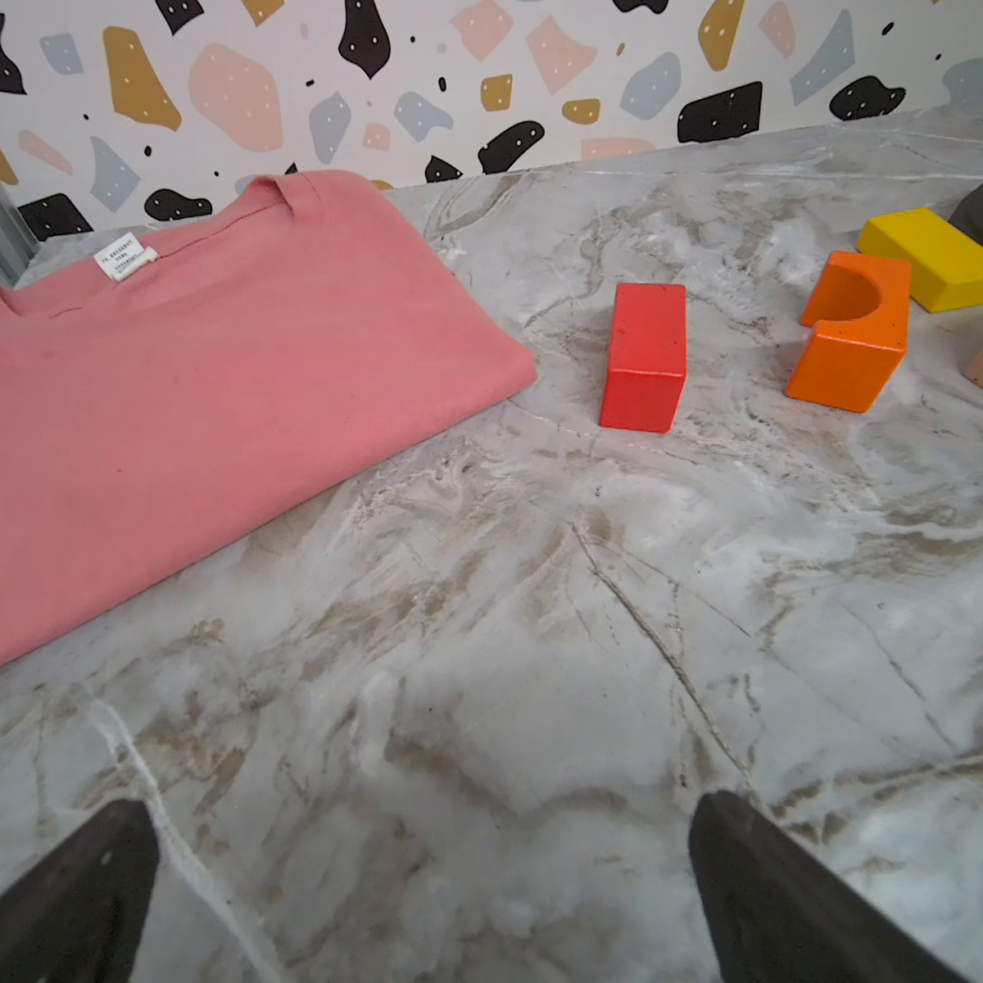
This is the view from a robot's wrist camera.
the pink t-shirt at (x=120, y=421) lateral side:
left
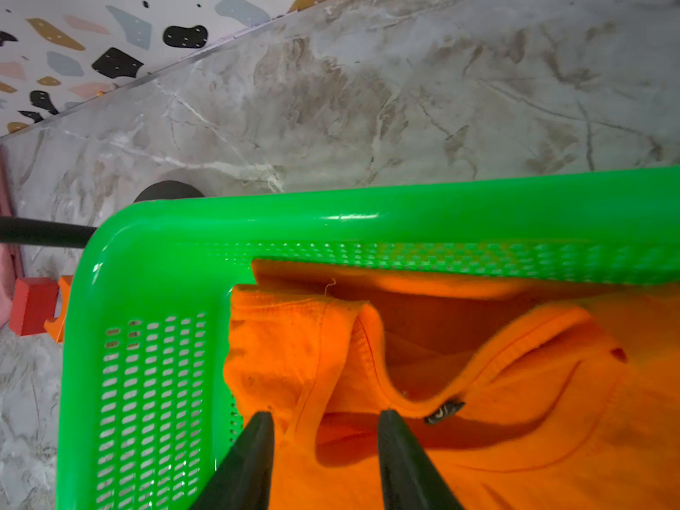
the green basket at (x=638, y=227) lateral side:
right
